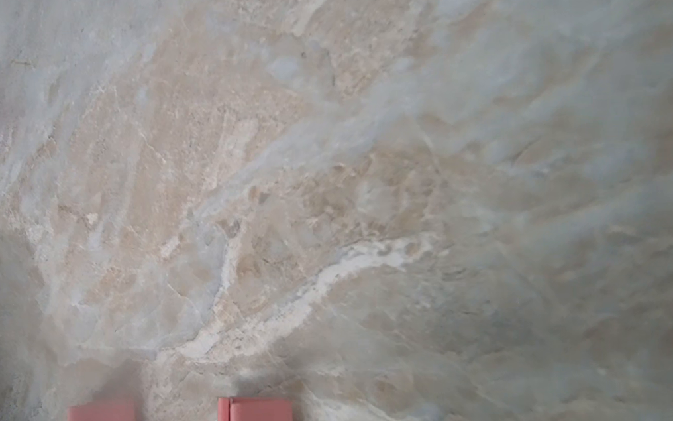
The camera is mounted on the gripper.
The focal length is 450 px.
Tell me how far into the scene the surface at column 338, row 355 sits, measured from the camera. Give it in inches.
5.2 in.

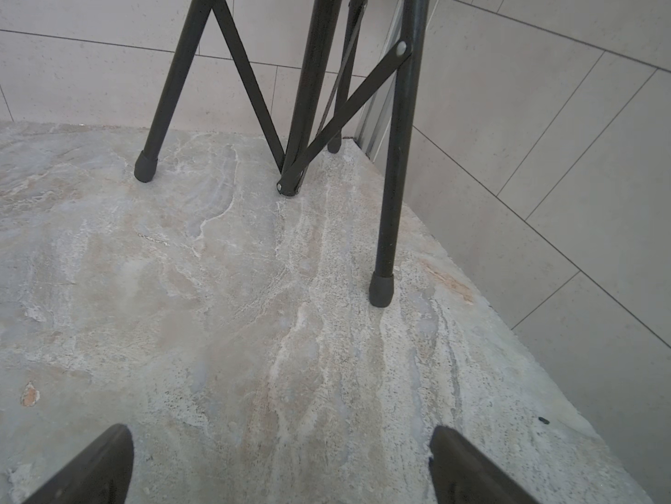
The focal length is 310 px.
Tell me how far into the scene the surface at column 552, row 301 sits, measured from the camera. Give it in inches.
12.6 in.

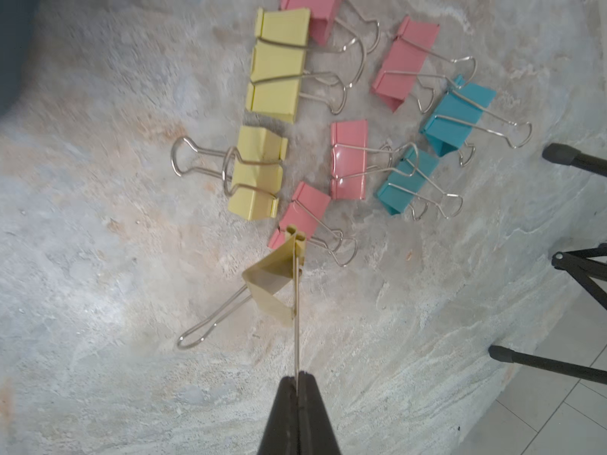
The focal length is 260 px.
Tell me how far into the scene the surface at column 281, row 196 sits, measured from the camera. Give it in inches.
7.4 in.

